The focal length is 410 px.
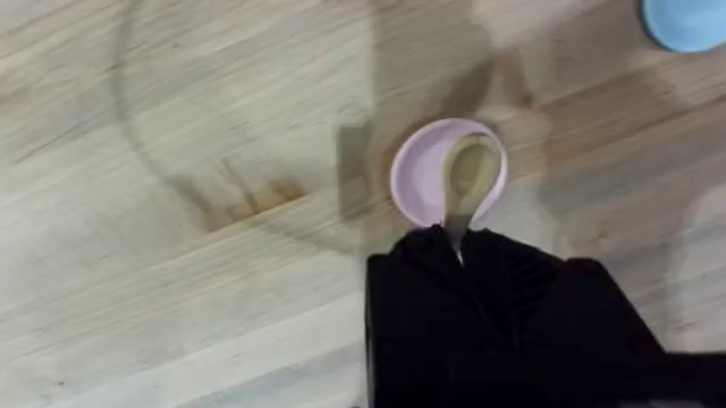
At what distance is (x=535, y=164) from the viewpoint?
0.968ft

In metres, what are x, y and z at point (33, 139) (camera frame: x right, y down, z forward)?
(-0.203, -0.042, 0.257)

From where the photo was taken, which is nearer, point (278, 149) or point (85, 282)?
point (278, 149)

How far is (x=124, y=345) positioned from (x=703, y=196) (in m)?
0.464

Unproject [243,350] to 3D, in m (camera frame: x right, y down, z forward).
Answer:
(-0.095, 0.116, 0.337)

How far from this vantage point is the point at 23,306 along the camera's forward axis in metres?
0.302

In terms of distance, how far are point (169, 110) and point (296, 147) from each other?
8.1 cm

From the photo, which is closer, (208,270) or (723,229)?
(208,270)

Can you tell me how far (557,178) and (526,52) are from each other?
0.309ft

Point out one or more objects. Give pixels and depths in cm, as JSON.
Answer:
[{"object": "wooden spoon", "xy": [473, 170], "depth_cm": 19.5}, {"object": "pink plate", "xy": [422, 180], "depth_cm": 28.6}]

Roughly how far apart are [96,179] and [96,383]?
180mm

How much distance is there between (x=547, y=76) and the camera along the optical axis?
271 mm

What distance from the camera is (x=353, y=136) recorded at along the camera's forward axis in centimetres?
27.5

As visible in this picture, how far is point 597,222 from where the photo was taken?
31.9cm

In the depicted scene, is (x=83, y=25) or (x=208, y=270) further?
(x=208, y=270)

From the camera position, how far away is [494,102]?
0.274m

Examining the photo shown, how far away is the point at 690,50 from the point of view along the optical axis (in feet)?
0.854

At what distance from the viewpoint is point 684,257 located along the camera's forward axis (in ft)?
1.116
